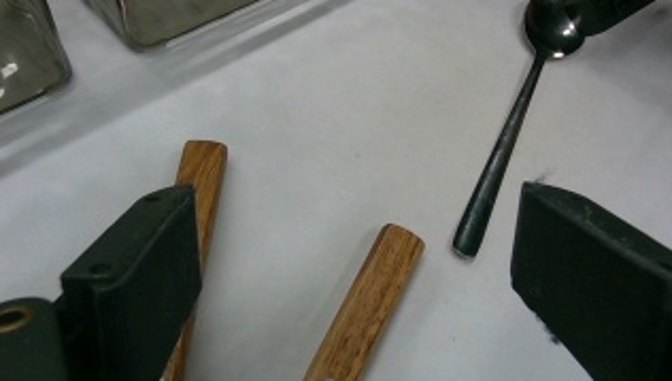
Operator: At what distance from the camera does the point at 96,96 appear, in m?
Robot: Roughly 0.18 metres from the viewpoint.
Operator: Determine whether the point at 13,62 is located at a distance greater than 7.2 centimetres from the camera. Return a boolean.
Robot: true
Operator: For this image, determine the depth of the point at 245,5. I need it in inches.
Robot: 9 inches from the camera.
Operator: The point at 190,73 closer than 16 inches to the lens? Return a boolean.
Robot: true
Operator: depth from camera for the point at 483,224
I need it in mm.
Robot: Estimated at 183 millimetres.
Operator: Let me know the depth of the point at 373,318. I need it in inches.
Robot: It's roughly 6 inches from the lens.
